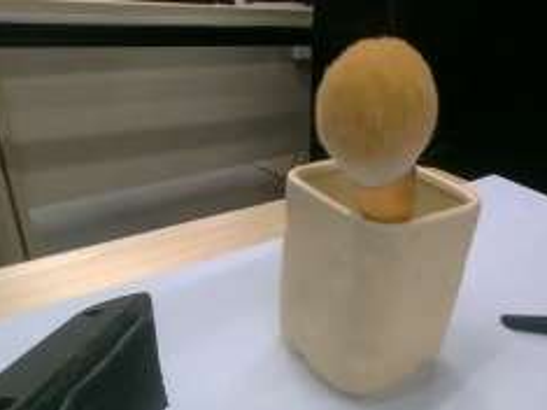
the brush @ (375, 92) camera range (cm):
16.7
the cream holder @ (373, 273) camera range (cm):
23.1
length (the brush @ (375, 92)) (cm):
6.6
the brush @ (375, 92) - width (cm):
4.4
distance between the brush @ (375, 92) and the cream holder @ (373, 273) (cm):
8.7
